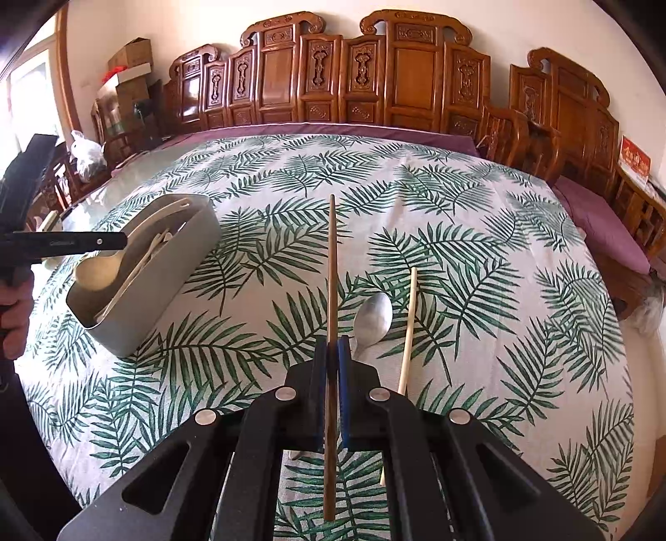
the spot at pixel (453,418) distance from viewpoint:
0.06 metres.
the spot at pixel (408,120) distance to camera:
0.97 metres.
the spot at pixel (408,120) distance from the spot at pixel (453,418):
1.24 metres.
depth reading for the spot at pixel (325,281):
0.24 metres.
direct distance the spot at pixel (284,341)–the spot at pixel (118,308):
0.16 metres.
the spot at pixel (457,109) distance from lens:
0.86 metres.
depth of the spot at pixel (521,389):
0.16 metres.
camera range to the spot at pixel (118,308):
0.17 metres.
